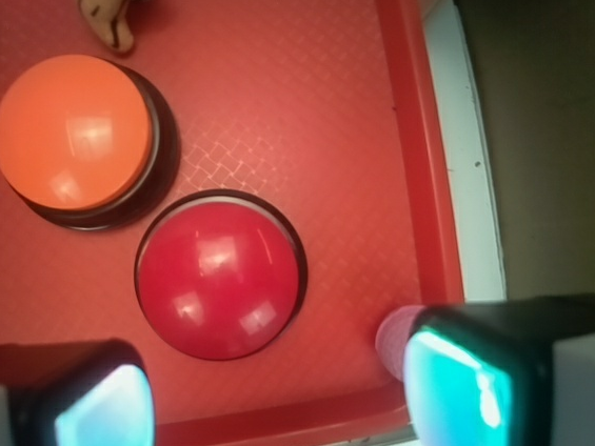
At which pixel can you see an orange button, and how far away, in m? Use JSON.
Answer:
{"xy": [72, 133], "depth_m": 0.150}

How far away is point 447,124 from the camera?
0.708 feet

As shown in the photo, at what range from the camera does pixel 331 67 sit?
0.203 metres

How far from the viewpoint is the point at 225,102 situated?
0.193 meters

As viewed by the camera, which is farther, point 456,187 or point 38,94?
point 456,187

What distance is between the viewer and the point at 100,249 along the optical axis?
0.590ft

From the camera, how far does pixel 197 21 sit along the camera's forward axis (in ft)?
0.637

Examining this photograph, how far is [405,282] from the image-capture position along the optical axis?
20.2 cm

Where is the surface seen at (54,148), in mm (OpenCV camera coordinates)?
(-110, -34, 149)

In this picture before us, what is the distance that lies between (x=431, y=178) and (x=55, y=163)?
0.186 m

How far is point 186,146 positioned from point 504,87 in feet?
0.605

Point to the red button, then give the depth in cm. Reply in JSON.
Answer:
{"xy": [219, 277], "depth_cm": 15.1}

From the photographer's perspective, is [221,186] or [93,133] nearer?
[93,133]

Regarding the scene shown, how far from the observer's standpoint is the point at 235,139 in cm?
19.2

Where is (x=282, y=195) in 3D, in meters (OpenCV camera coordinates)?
(-0.008, -0.016, 0.194)

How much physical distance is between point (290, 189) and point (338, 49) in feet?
0.290

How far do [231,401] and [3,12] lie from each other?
26.4cm

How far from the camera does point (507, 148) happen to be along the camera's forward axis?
0.204m
